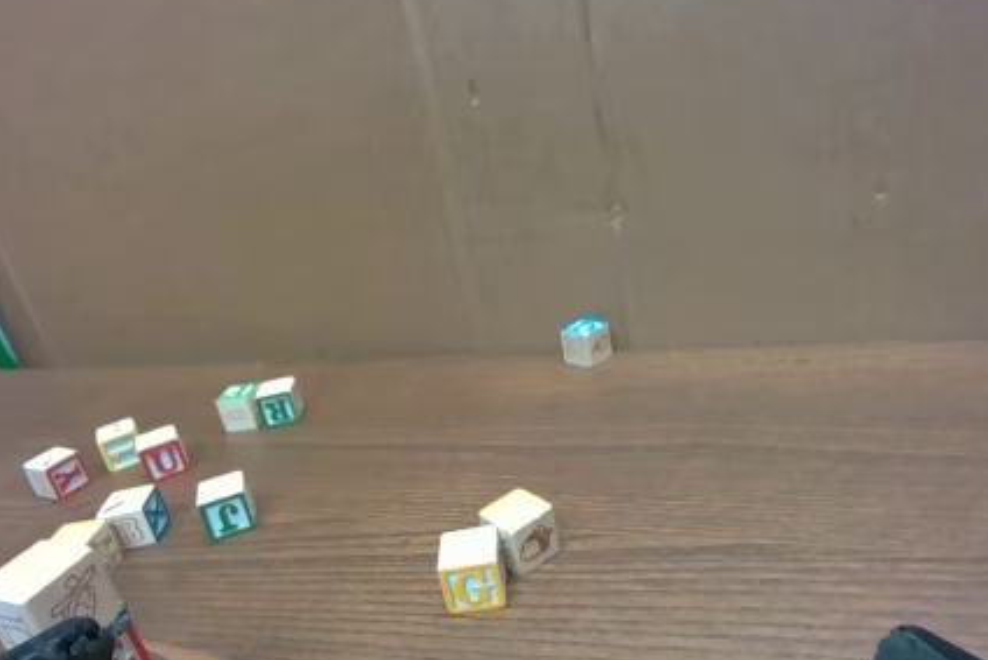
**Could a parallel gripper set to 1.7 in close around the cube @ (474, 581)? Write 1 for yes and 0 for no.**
1

